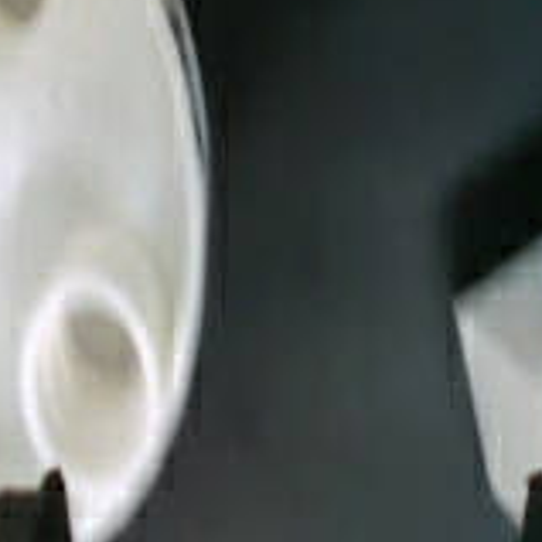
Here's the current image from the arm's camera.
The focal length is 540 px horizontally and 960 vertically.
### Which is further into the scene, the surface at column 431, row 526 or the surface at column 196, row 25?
the surface at column 431, row 526

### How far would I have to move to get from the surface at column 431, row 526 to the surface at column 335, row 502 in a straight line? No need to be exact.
about 0.03 m

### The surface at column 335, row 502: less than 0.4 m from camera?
yes

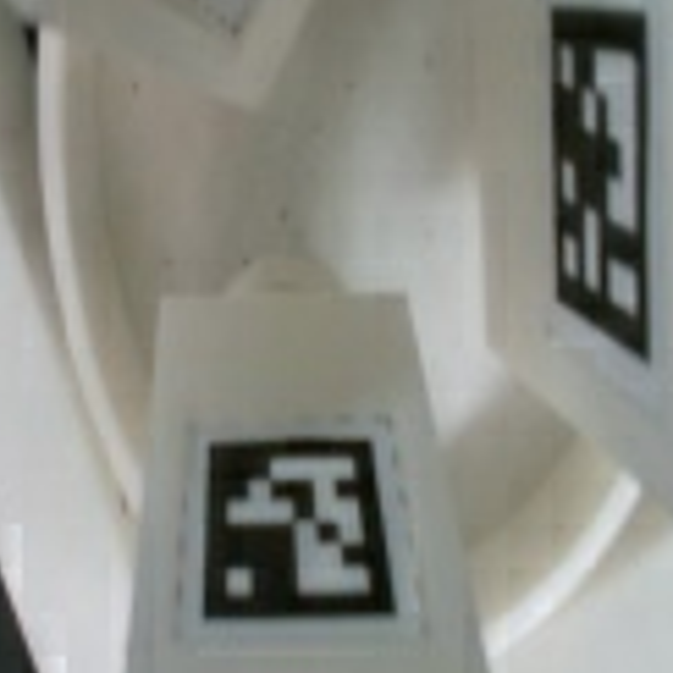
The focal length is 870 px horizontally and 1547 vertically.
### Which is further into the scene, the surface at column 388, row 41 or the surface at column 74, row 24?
the surface at column 388, row 41

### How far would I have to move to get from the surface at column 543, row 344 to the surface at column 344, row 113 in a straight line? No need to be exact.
about 0.05 m

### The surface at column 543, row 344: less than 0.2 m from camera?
yes

